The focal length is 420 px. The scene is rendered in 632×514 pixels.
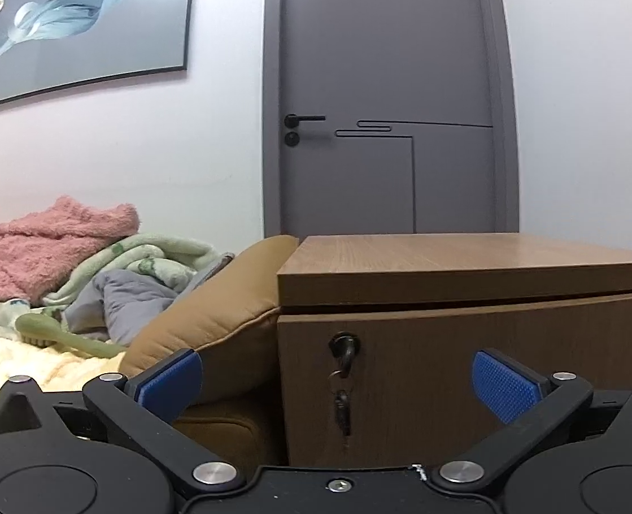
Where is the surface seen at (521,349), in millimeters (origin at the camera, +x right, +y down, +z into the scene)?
(164, 75, 307)

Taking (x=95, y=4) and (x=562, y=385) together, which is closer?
(x=562, y=385)

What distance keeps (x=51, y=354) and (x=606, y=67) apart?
1.41 meters

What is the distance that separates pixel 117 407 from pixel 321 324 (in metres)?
0.23

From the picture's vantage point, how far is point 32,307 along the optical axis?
81.9 cm

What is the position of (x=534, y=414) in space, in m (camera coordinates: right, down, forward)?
(0.046, 0.034, 0.077)

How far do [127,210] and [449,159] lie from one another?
1.11 m

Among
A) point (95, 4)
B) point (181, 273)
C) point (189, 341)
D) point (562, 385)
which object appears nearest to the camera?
point (562, 385)

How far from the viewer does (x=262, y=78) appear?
134.6 cm

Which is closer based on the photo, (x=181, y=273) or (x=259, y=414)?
(x=259, y=414)

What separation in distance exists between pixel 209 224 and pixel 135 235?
0.46 m

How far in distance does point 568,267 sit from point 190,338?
1.024 ft

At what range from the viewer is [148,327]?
34.3cm

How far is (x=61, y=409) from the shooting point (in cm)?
8.5

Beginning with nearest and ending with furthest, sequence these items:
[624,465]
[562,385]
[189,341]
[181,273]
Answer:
1. [624,465]
2. [562,385]
3. [189,341]
4. [181,273]

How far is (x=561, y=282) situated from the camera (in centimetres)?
31.0

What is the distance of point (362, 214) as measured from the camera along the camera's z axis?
148.2 centimetres

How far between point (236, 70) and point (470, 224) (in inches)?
40.02

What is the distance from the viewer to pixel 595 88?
903mm

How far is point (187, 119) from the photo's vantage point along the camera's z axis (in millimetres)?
1367

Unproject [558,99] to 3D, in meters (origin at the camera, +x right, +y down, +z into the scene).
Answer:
(0.753, -0.491, 1.096)

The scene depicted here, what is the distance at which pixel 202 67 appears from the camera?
134.3 cm
